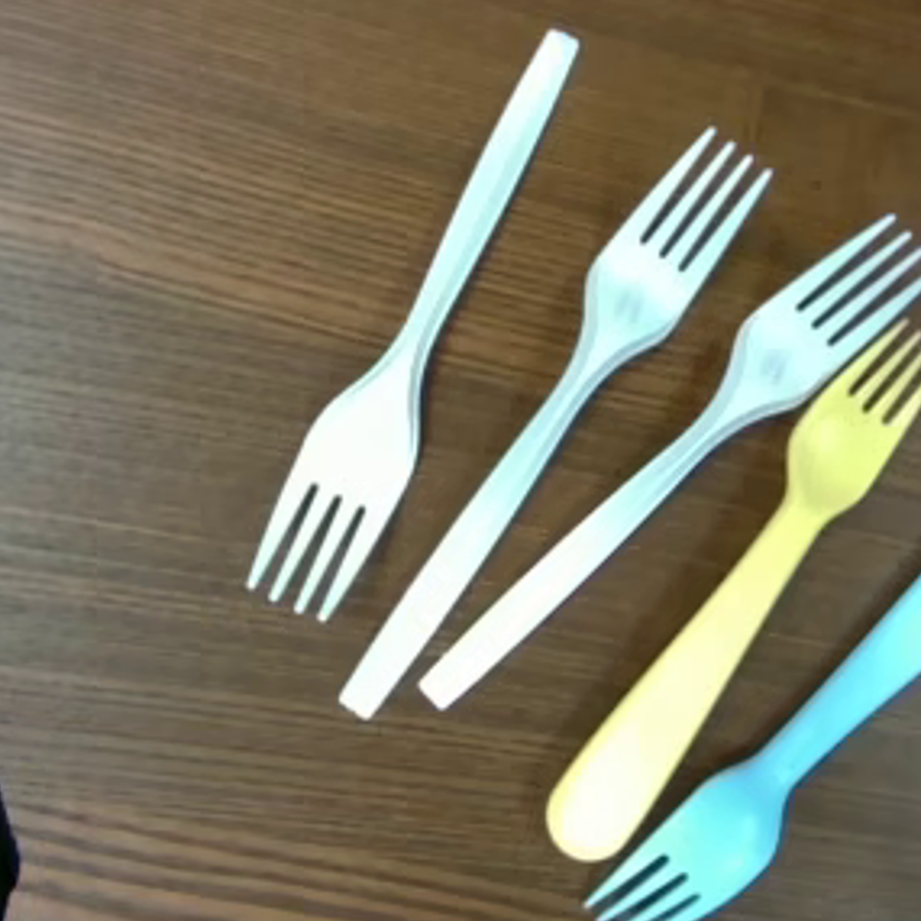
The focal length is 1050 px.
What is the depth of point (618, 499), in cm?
26.5
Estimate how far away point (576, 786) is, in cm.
24.9
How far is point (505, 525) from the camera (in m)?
0.259
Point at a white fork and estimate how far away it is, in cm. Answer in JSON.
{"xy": [651, 273], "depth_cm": 27.4}
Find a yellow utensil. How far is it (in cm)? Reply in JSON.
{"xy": [857, 418], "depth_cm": 27.8}
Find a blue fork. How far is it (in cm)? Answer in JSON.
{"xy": [709, 848], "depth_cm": 24.9}
